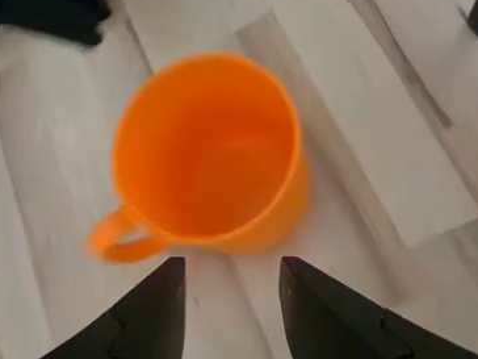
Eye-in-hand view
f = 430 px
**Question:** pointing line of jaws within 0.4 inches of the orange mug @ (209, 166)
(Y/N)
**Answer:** N

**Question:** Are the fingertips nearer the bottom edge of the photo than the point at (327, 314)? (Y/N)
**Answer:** N

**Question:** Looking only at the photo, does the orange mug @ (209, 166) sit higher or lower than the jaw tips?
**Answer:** higher

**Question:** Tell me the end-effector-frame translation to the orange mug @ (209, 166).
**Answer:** left 0.2 inches, then down 0.8 inches, then forward 6.7 inches

